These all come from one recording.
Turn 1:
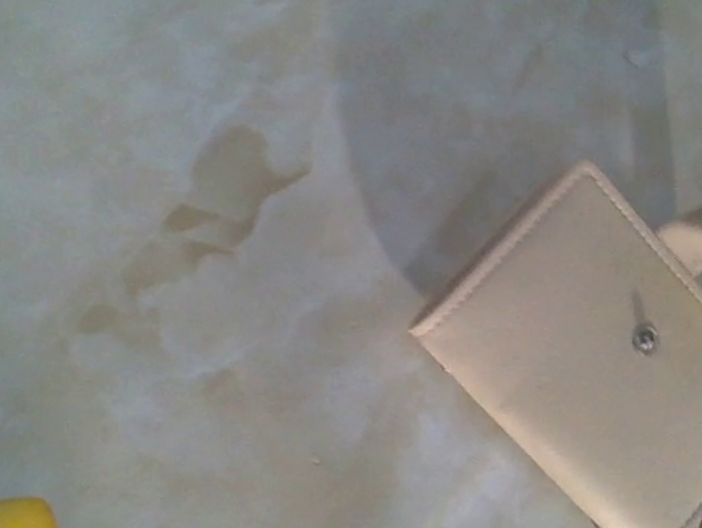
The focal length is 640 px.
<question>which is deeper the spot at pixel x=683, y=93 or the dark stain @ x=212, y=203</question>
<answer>the spot at pixel x=683, y=93</answer>
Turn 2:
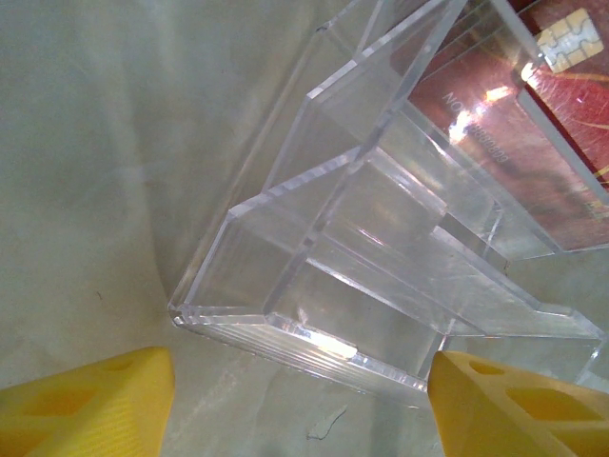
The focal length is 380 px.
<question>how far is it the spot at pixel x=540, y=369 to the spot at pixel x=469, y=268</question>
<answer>5.3 inches</answer>
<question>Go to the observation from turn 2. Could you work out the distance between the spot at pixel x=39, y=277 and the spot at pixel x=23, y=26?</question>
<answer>2.2 inches</answer>
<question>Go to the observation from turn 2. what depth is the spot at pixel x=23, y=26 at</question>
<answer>3.1 inches</answer>
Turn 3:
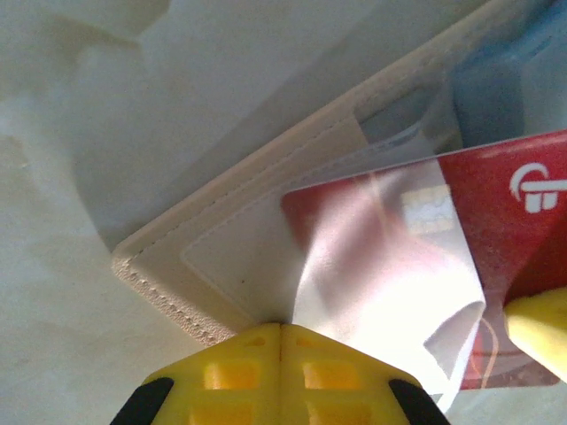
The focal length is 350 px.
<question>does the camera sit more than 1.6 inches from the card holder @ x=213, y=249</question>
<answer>yes</answer>
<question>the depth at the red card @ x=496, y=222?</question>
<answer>3.0 inches</answer>
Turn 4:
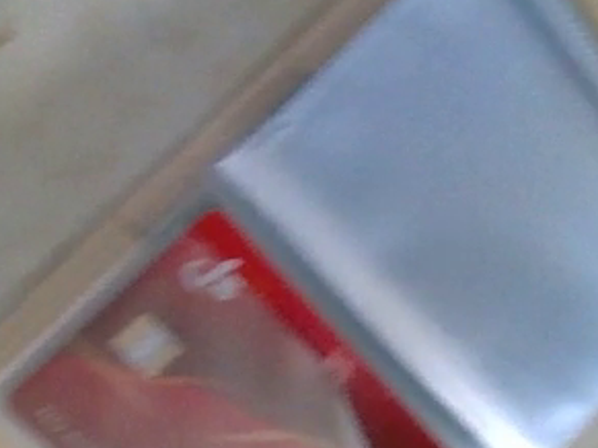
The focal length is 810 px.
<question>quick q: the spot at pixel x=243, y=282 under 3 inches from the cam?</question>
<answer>no</answer>
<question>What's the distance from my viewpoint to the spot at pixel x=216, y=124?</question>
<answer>6.0 inches</answer>
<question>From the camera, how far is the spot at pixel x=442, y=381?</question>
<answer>6.6 inches</answer>
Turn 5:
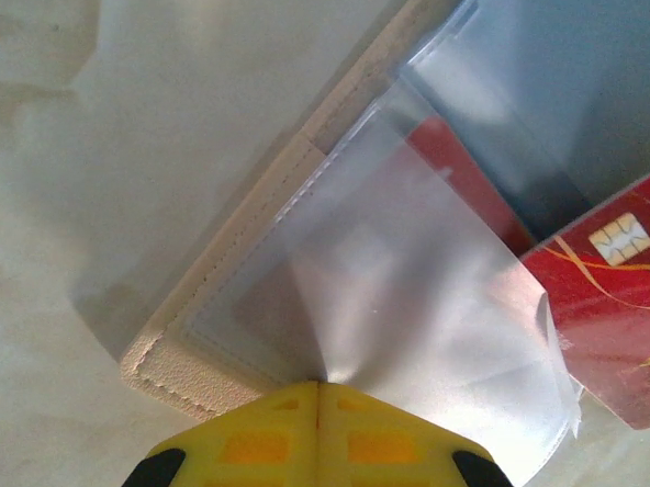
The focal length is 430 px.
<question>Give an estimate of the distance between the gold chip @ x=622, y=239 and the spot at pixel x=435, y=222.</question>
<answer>1.5 inches</answer>
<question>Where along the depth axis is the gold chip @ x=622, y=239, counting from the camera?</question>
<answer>3.4 inches</answer>
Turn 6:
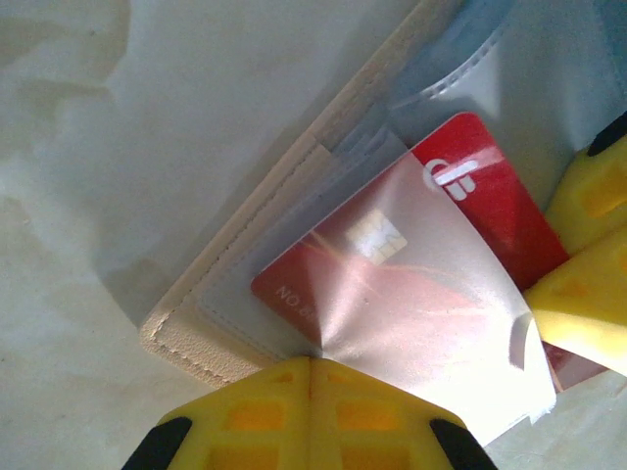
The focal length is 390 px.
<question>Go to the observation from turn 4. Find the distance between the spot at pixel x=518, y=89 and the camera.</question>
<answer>6.2 inches</answer>
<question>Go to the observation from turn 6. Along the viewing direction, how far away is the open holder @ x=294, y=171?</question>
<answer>3.2 inches</answer>
